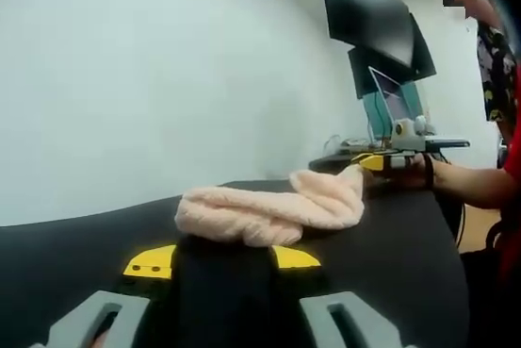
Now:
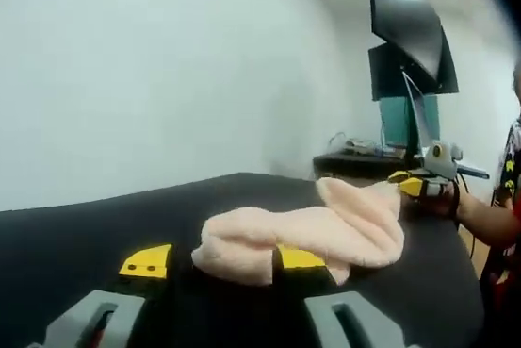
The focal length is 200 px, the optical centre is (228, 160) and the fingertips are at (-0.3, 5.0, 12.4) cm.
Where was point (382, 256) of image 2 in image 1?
[335, 220]
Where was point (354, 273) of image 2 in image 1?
[310, 233]
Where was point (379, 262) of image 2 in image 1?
[330, 224]
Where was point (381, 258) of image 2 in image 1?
[333, 221]
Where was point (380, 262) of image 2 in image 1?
[331, 224]
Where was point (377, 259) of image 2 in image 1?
[329, 222]
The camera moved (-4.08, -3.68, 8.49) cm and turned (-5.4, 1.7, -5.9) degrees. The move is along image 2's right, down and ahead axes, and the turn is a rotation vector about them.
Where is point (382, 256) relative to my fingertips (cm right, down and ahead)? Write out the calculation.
Same point in image 1: (335, 220)
Lens distortion: too large to triangulate
Estimated depth ≈ 14.3 cm
Right of the camera ≈ 15.9 cm
Down from the camera ≈ 9.9 cm
From the fingertips = (right, down, depth) - fingertips = (15.9, 9.9, 14.3) - (-0.3, 5.0, 12.4) = (16.2, 4.9, 1.9) cm
Between the fingers? no
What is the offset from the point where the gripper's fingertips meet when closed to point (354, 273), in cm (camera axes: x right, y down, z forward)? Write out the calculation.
Same point in image 1: (310, 233)
Lens distortion: too large to triangulate
Estimated depth ≈ 15.0 cm
Right of the camera ≈ 12.9 cm
Down from the camera ≈ 11.6 cm
From the fingertips = (right, down, depth) - fingertips = (12.9, 11.6, 15.0) - (-0.3, 5.0, 12.4) = (13.2, 6.6, 2.6) cm
Between the fingers? no
